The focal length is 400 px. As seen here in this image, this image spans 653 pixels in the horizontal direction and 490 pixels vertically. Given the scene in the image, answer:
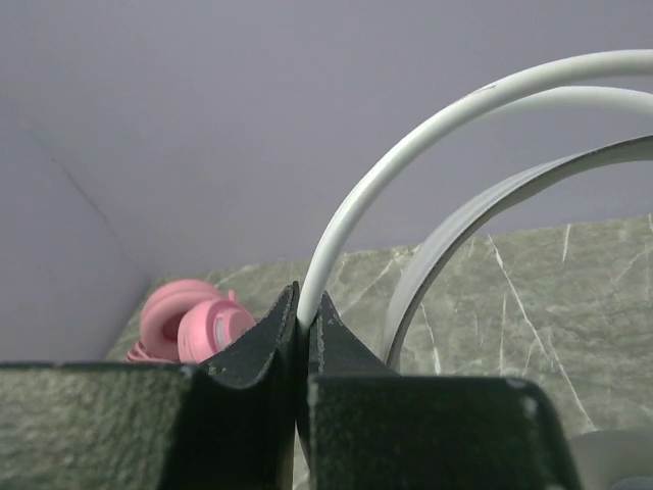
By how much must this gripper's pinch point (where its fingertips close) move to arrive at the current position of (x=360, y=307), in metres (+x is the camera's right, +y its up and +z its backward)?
(0.049, -0.056, -0.340)

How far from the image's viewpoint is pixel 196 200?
56.9 cm

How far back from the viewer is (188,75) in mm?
445

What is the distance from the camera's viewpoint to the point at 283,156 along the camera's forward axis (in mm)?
496

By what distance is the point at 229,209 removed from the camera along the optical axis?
57.1cm

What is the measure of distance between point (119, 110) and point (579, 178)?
0.551m

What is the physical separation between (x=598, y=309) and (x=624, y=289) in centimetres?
3.8

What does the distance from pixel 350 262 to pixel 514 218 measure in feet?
0.715

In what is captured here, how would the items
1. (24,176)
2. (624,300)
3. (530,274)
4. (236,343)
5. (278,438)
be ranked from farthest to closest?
(24,176), (530,274), (624,300), (236,343), (278,438)

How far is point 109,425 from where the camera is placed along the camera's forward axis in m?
0.031

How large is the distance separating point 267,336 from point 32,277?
55.1 cm

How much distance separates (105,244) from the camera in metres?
0.622

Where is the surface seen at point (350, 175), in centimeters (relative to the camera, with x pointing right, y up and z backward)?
(3.1, 9.0, -49.7)

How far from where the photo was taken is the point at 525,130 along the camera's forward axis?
42.3 centimetres

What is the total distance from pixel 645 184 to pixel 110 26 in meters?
0.607

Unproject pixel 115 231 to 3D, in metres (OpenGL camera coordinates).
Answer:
(-0.338, 0.026, -0.640)

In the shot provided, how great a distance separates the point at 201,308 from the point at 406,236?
28.3 centimetres

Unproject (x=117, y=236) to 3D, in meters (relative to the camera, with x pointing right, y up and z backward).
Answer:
(-0.337, 0.018, -0.645)

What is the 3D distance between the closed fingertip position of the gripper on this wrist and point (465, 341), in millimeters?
310

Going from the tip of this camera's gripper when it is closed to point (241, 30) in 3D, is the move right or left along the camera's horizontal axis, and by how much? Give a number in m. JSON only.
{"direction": "left", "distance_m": 0.079}

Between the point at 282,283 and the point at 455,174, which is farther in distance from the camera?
the point at 282,283

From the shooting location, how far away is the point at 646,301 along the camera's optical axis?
37.8 centimetres

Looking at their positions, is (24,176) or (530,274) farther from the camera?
(24,176)

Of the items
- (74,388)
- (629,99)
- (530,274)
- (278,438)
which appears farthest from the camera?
(530,274)

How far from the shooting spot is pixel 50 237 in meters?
0.539

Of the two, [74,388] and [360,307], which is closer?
[74,388]

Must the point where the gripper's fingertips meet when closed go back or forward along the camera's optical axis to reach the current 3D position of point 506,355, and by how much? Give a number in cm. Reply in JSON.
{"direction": "forward", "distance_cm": 23.4}
